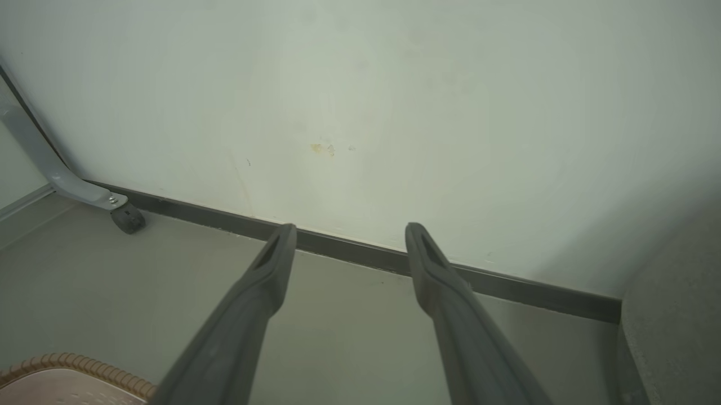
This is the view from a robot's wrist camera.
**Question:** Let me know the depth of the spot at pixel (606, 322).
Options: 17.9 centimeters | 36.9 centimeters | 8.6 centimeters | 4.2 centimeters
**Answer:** 36.9 centimeters

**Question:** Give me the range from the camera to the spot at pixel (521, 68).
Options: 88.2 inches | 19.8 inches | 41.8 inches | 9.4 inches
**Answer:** 9.4 inches

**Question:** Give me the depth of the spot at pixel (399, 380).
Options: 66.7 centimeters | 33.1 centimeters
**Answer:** 33.1 centimeters

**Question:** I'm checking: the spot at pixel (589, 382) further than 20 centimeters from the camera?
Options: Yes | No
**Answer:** Yes

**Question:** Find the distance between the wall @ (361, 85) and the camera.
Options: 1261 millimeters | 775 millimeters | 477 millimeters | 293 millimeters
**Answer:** 293 millimeters

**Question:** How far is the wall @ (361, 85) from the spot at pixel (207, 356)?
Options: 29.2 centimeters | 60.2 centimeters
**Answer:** 29.2 centimeters

